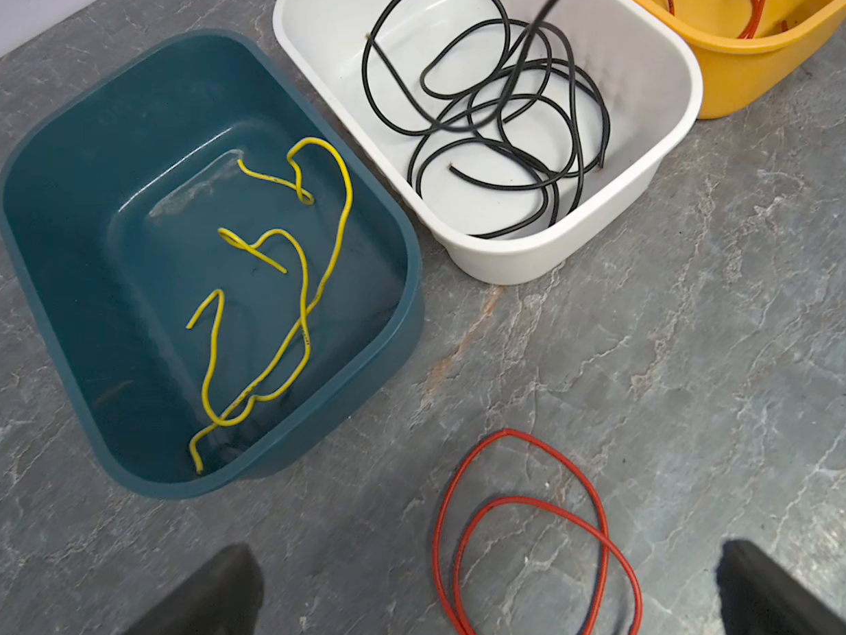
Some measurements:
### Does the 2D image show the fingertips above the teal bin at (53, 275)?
no

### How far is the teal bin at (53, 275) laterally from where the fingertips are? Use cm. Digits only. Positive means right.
-22.4

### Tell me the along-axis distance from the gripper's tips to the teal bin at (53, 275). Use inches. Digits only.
6.7

